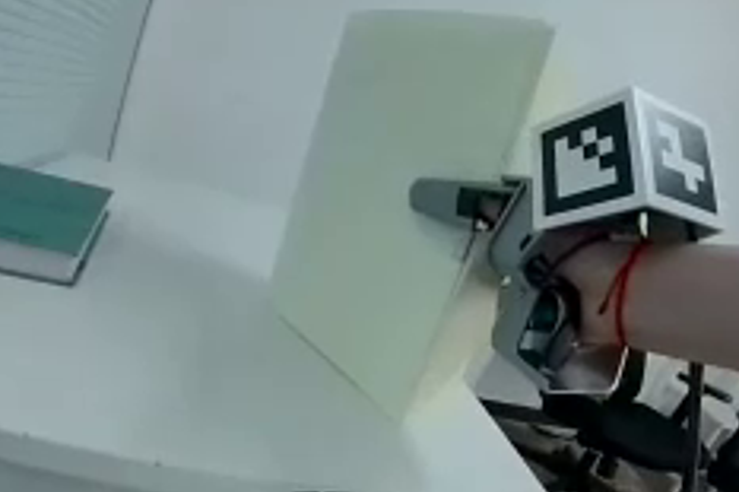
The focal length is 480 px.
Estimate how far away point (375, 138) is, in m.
0.411
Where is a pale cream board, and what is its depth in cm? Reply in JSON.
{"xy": [426, 96], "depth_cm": 36.9}
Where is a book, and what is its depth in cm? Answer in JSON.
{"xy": [17, 220], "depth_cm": 42.3}
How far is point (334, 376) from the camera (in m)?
0.421
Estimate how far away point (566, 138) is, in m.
0.239
